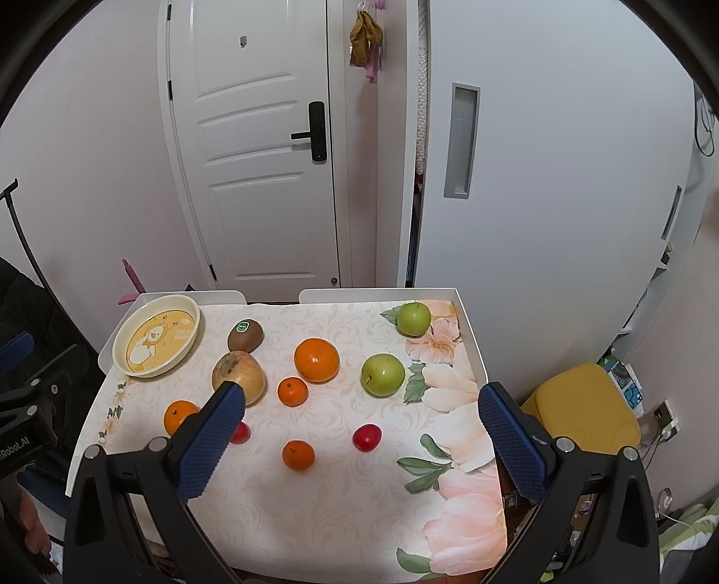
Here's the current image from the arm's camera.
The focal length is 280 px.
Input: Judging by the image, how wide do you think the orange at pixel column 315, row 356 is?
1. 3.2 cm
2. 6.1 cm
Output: 2
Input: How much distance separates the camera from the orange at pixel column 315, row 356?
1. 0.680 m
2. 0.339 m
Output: 2
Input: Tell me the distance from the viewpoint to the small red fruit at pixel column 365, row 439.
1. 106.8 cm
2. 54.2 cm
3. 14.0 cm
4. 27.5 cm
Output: 4
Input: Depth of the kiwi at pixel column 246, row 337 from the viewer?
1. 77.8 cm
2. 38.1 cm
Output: 2
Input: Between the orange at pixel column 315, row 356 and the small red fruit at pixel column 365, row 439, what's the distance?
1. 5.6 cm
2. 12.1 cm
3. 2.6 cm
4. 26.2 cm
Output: 2
